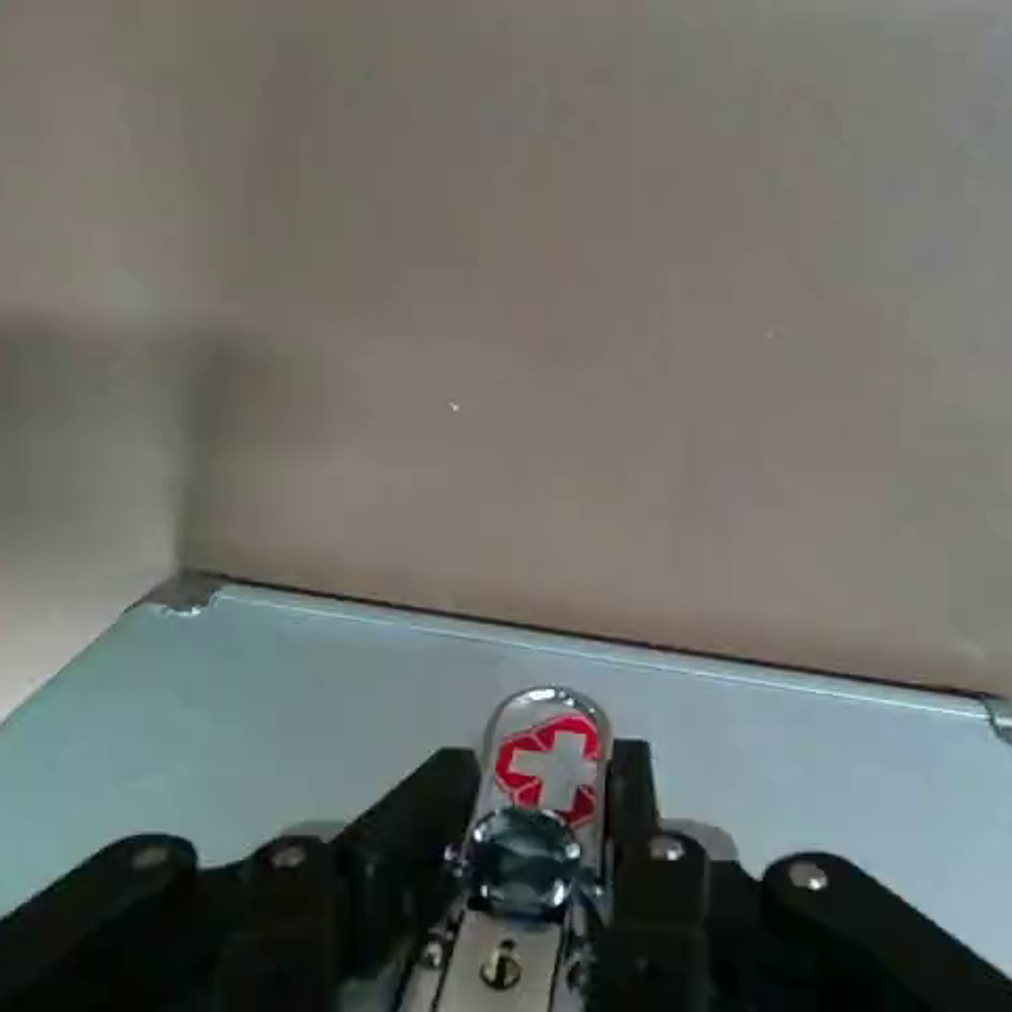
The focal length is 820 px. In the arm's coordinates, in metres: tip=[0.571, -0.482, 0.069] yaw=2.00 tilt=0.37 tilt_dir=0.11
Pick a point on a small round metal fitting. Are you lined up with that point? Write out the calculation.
Small round metal fitting: at (526, 861)
Where the gripper would land: (540, 782)
Gap right in the picture: about 0.003 m
Gap up in the picture: about 0.009 m (as if seen from straight overhead; perspective puts the point's pixel below the landing spot)
Picture right, in the arm's axes = (cos(yaw), sin(yaw)) = (cos(2.00), sin(2.00)) = (-0.416, 0.909)
Picture up, in the arm's axes = (-sin(yaw), cos(yaw)) = (-0.909, -0.416)
Move = gap right * picture right + gap up * picture up = 0.003 * (-0.416, 0.909) + 0.009 * (-0.909, -0.416) = (-0.009, -0.001) m
New position = tip + move = (0.571, -0.482) + (-0.009, -0.001) = (0.562, -0.483) m
Distance to move = sqrt((-0.009)^2 + (-0.001)^2) = 0.009 m
Lined up (within 0.02 m)? 0.009 < 0.02, so yes
